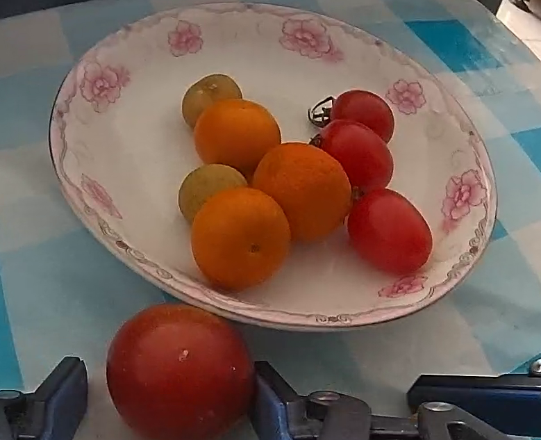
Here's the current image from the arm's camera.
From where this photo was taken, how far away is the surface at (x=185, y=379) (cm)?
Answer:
11.8 centimetres
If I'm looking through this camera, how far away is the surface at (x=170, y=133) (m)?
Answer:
0.218 metres
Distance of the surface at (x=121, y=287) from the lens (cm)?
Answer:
17.8 centimetres
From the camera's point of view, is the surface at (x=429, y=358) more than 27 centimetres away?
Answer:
no
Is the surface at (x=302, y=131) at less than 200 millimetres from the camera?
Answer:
no
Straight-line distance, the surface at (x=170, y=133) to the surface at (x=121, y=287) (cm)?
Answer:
7.4 centimetres
